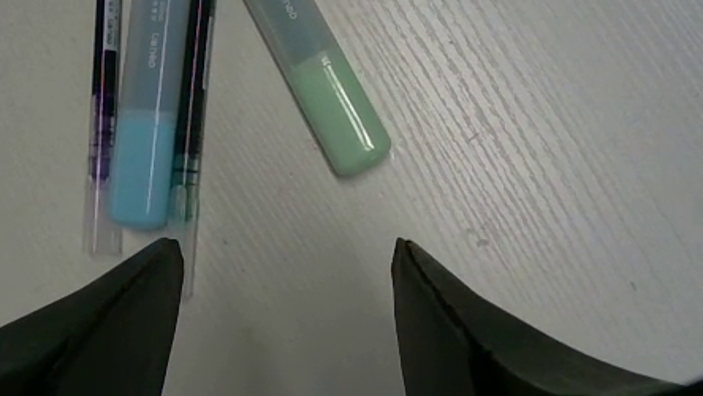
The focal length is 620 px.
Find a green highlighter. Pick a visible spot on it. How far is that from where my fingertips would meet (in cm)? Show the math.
Where the fingertips would meet: at (286, 256), depth ≈ 14.9 cm
Green highlighter: at (345, 122), depth ≈ 23.3 cm
Forward = object depth − fingertip depth = 23.3 − 14.9 = 8.4 cm
Right of the fingertips ≈ 1.9 cm
Down from the fingertips ≈ -4.1 cm
Straight-line distance = √(forward² + right² + down²) = √(8.4² + 1.9² + (-4.1)²) = 9.5 cm
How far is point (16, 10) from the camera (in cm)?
26.7
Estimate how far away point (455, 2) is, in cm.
24.3
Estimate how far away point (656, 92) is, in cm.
23.3
